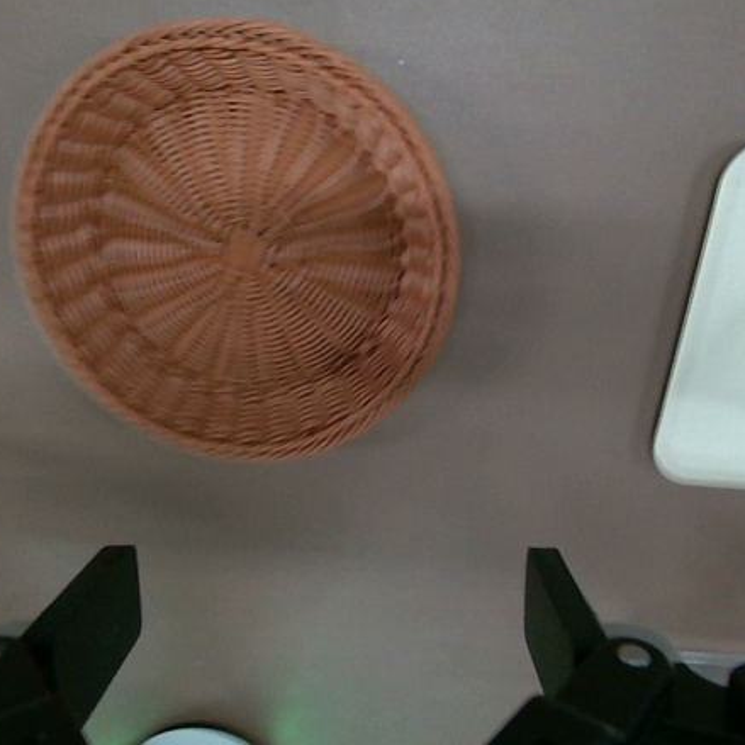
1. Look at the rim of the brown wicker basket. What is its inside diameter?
0.273 metres
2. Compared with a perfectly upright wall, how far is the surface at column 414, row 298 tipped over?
34°
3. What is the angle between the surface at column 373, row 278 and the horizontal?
7°
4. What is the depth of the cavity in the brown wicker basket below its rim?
0.049 metres
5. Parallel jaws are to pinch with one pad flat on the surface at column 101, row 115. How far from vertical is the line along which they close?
61°
